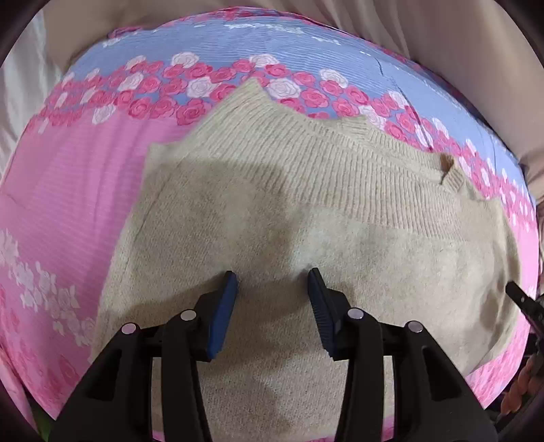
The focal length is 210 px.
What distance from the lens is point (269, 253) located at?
0.122 meters

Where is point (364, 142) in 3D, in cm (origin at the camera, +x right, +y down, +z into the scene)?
(8.3, -7.2, 16.4)

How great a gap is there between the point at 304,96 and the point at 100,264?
0.763 ft

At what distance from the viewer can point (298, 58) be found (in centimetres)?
20.3

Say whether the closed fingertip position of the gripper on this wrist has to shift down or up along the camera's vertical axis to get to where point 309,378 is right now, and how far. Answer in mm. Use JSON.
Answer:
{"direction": "down", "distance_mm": 61}

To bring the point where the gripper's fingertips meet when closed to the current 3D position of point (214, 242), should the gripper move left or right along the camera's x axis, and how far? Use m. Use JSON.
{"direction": "left", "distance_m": 0.033}

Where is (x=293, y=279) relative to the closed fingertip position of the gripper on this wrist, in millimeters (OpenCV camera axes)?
(13, -1, -12)

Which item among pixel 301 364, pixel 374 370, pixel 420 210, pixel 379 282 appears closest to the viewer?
pixel 374 370

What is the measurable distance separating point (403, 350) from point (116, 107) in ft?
0.948

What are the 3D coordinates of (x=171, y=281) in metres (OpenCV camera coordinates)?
(-0.058, 0.034, 0.108)

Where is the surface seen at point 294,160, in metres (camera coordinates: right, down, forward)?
(0.016, -0.044, 0.143)

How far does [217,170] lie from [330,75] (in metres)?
0.191

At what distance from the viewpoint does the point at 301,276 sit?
0.120 meters

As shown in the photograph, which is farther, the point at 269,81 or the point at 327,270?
the point at 269,81

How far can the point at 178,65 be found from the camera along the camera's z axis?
0.175 metres

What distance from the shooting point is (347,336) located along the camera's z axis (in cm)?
6.6

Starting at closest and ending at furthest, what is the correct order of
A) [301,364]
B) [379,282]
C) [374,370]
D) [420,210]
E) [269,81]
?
[374,370]
[301,364]
[379,282]
[420,210]
[269,81]

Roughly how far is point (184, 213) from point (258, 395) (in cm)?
12.1

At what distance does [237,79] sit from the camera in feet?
0.582

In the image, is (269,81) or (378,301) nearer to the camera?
(378,301)

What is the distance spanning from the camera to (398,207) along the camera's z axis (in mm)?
144

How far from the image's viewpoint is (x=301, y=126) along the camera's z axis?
156mm

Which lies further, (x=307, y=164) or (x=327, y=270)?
(x=307, y=164)

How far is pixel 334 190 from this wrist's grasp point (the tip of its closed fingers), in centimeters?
7.3

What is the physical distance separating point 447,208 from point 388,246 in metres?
0.101

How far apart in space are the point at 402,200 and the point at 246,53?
241mm

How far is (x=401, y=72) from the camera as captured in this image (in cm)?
24.7
